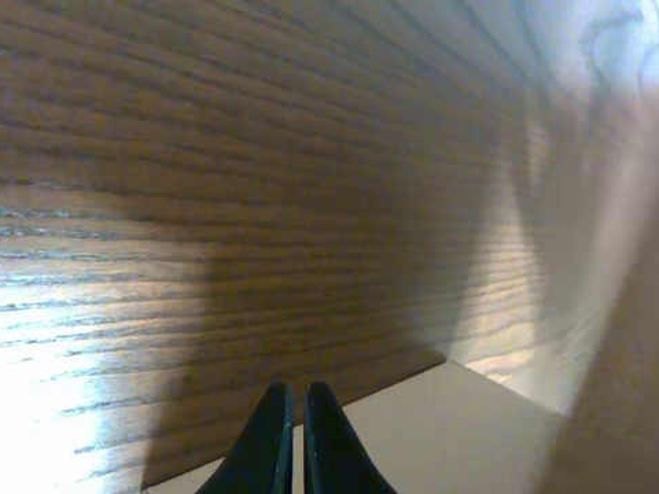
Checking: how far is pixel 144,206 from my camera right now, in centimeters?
11.4 centimeters
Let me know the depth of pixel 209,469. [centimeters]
15.5 centimeters
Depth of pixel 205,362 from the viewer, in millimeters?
144 millimeters
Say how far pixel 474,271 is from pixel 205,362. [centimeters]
18.2 centimeters
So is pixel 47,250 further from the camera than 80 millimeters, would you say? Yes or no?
Yes
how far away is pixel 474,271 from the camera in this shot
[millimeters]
273 millimeters
